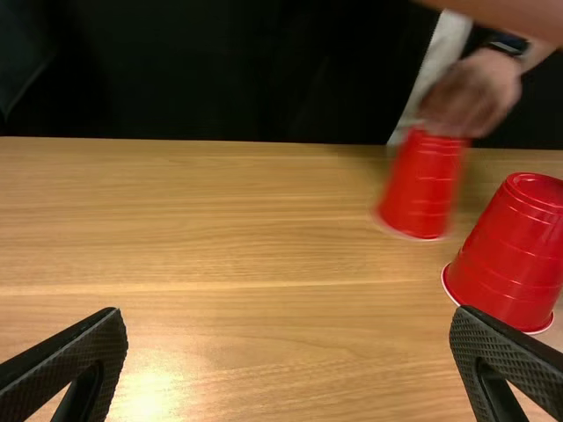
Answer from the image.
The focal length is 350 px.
### Figure out the length of the cup at (413, 210).
11.5 cm

### With the gripper opened to 4.7 cm, will the cup at (413, 210) fit between the fingers? Yes or no?
no

### Guess how far the cup at (413, 210) is from the lens.
38.6 cm

